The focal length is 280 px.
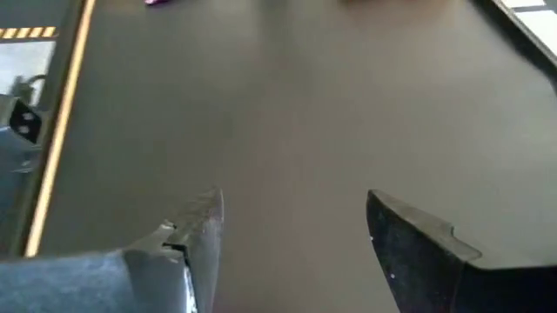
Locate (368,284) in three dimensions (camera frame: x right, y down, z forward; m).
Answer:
(0.087, 0.123, 0.271)

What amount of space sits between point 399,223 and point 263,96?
338mm

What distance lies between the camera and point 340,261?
0.281 meters

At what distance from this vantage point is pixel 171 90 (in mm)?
402

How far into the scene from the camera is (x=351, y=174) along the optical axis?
1.090 feet

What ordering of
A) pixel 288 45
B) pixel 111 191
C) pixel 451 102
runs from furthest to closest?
pixel 288 45
pixel 451 102
pixel 111 191

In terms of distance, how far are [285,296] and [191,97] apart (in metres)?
0.282

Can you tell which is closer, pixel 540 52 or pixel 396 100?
pixel 396 100

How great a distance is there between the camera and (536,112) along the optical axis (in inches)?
15.56

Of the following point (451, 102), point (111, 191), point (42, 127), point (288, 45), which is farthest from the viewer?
point (288, 45)

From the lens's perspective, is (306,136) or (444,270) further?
(306,136)

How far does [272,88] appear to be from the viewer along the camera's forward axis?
406 mm

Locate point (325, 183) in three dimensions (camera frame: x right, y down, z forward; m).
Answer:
(0.055, 0.031, 0.325)

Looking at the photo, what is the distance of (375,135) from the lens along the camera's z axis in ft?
1.194

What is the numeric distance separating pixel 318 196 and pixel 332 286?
9.3 cm

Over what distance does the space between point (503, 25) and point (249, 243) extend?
58.5 centimetres

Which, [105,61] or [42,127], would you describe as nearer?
[42,127]

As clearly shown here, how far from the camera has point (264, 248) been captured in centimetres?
28.5

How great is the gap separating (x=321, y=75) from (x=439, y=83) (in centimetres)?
17.7

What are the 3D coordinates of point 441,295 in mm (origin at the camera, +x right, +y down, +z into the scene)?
(36, 31, 62)

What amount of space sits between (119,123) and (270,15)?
0.314m

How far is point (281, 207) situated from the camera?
0.308 metres

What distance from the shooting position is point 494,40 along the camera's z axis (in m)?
0.483
